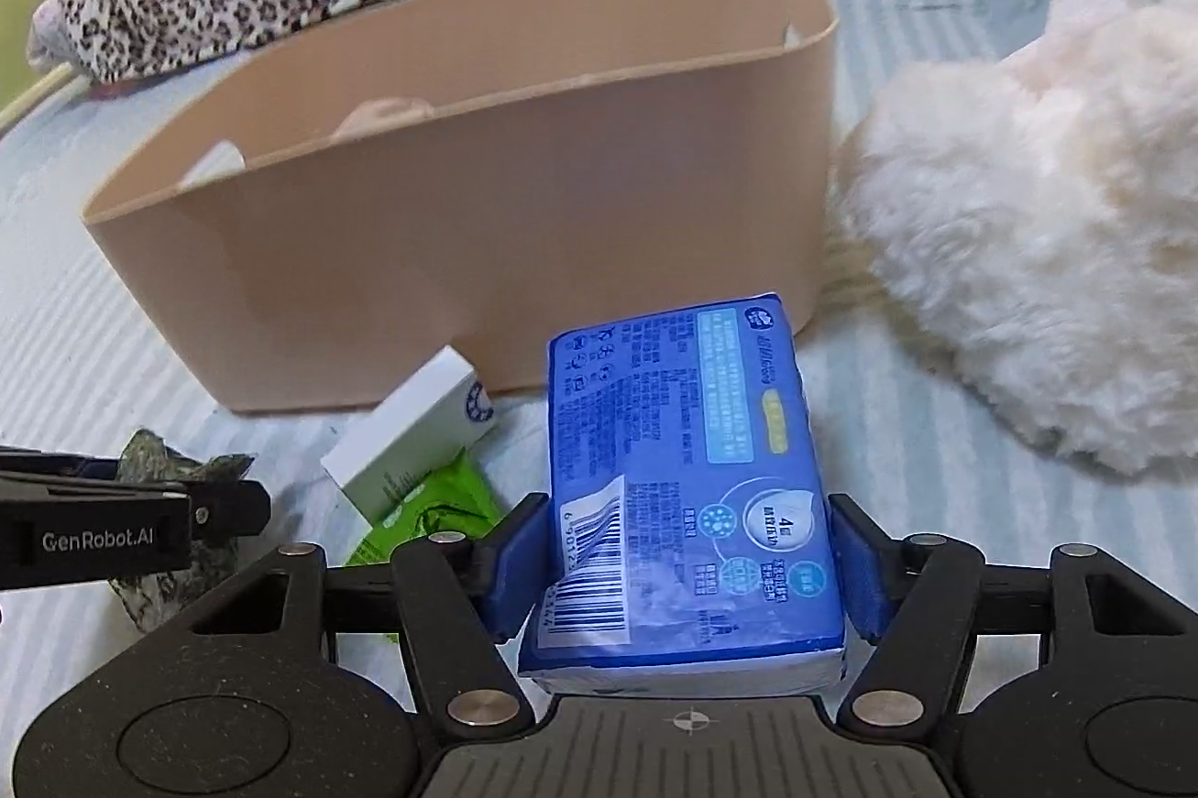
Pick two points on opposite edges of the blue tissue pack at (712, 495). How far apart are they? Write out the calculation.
Real size ≈ 5.3 cm
Edges: (551, 495), (824, 495)
Size in the image = 824 − 551 = 273 px
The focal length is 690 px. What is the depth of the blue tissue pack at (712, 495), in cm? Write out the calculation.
Distance from the camera = focal length × real size ÷ size in the image = 690 × 5.3 ÷ 273 = 13.4 cm
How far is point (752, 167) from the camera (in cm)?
18.8
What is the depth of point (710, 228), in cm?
20.1
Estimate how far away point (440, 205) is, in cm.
18.3
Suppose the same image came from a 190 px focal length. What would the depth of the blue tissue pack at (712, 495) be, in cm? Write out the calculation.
Distance from the camera = focal length × real size ÷ size in the image = 190 × 5.3 ÷ 273 = 3.7 cm
